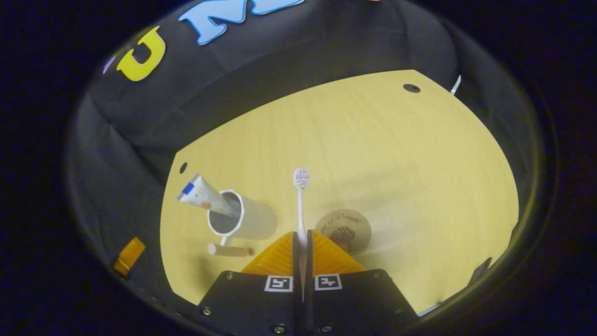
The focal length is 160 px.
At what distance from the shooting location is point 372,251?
20.6cm

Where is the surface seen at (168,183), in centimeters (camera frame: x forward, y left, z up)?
(57.2, 64.6, -8.6)

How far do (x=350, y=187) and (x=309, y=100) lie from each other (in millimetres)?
349

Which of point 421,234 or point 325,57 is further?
point 325,57

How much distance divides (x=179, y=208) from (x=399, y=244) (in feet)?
2.122

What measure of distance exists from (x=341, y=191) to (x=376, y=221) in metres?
0.091

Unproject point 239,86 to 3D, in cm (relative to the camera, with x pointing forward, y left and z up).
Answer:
(43.0, 19.9, 30.5)

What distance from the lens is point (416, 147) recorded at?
26.2 centimetres

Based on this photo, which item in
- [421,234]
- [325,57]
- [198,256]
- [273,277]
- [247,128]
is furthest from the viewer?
[247,128]

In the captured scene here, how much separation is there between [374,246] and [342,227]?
7.0cm

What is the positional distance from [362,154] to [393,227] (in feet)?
0.570

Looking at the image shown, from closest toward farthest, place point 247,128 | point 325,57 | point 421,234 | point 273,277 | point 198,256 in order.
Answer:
point 273,277
point 421,234
point 198,256
point 325,57
point 247,128

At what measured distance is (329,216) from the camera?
26.2 centimetres

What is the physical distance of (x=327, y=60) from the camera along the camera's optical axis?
1.249 feet

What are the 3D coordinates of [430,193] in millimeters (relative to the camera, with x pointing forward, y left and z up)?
(209, -244, -53)

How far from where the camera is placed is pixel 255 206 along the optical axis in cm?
24.9

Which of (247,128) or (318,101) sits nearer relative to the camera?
(318,101)

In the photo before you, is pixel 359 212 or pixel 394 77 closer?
pixel 359 212

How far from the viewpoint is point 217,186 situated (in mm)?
411

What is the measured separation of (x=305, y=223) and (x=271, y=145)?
0.812 feet

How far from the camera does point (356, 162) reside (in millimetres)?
301

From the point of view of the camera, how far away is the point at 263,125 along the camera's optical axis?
0.479 m

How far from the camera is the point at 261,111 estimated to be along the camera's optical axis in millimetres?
527
